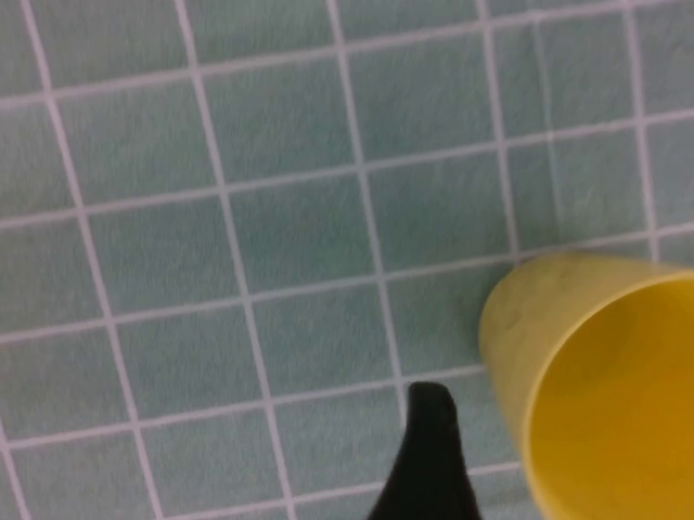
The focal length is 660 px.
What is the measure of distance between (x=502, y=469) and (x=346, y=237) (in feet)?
0.369

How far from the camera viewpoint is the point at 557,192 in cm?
25.3

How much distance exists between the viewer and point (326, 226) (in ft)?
0.833

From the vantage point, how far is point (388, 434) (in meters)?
0.264

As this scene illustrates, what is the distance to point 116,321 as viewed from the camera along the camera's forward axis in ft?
0.845

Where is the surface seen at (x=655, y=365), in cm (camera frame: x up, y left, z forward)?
(-3.4, -10.7, 23.3)

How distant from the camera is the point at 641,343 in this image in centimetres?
24.1

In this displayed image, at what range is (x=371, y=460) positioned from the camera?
0.265 m

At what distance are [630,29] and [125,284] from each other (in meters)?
0.213

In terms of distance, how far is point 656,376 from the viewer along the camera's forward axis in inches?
9.09

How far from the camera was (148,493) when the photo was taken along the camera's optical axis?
266 mm

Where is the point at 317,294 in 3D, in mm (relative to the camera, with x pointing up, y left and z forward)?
(-10, 12, 257)

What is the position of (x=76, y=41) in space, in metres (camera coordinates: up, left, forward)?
(0.084, 0.101, 0.246)

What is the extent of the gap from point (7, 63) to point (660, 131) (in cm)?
24.5

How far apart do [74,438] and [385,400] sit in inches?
4.88

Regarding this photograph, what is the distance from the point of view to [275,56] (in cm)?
24.7

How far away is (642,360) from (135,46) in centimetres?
21.8

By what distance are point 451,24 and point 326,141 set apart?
6.3 centimetres
